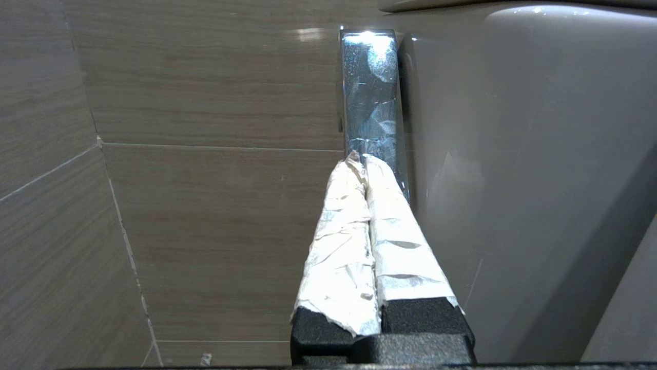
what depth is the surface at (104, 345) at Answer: 48.0cm
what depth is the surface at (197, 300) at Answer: 61.4cm
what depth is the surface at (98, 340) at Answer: 47.0cm
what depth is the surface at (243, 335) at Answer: 64.7cm
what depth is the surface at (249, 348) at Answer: 65.8cm
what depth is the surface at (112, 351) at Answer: 49.5cm
